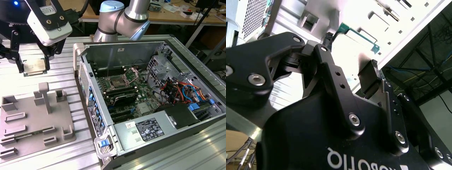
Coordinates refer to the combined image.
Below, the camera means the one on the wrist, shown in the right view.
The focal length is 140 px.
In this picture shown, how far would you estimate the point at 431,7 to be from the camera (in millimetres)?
339

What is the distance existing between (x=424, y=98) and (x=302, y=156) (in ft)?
5.00

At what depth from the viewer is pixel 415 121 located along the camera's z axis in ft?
0.36

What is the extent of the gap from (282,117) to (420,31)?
1.40m

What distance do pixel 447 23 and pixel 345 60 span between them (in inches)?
56.73

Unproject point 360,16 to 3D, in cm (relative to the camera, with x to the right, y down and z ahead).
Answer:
(5.5, -16.8, 34.7)

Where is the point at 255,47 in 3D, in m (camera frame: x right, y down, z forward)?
(-0.046, -0.021, 0.078)

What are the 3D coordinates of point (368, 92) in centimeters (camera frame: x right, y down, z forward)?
(3.1, 0.8, 14.6)

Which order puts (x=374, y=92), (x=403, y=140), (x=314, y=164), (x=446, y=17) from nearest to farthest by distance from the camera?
(x=314, y=164) < (x=403, y=140) < (x=374, y=92) < (x=446, y=17)

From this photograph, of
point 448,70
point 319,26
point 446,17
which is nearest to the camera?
point 319,26

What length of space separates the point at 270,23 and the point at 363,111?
0.36m

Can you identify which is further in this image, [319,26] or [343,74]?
[319,26]

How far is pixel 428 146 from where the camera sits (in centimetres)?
9.4

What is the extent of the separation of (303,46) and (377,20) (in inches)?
11.65

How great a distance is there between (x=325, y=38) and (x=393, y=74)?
4.812 ft

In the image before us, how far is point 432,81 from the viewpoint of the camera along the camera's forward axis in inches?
61.74

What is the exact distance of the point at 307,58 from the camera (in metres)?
0.11

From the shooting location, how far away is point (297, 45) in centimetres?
10.1

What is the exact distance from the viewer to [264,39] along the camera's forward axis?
3.44 inches

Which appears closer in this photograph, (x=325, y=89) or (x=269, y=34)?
(x=325, y=89)

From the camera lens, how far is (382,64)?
447 mm

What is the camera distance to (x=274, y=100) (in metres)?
0.56

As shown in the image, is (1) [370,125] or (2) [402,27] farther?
(2) [402,27]
